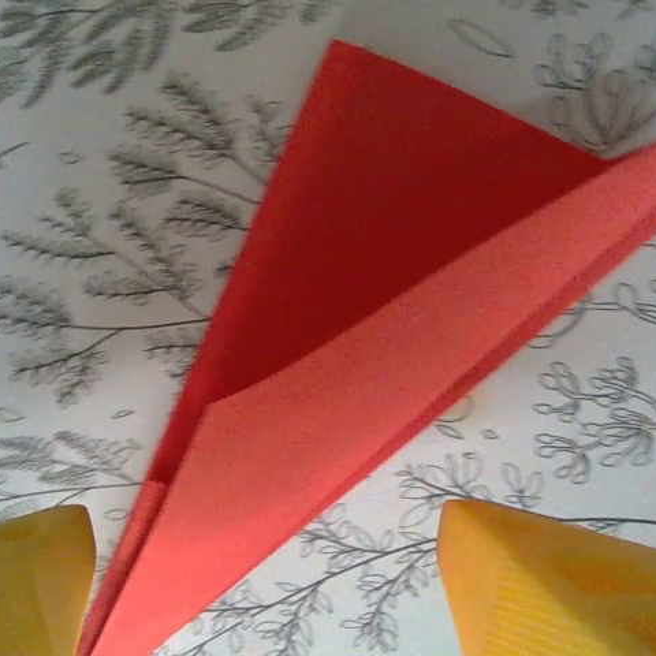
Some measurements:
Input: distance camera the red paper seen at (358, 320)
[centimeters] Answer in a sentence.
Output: I'd say 12.0 cm.
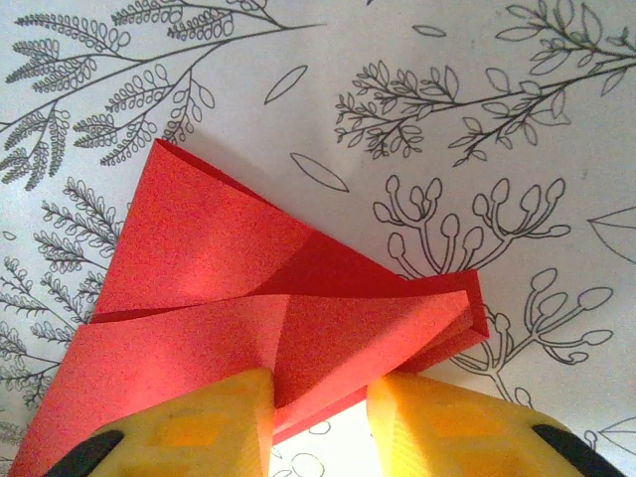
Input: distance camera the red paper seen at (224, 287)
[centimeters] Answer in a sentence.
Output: I'd say 9.0 cm.
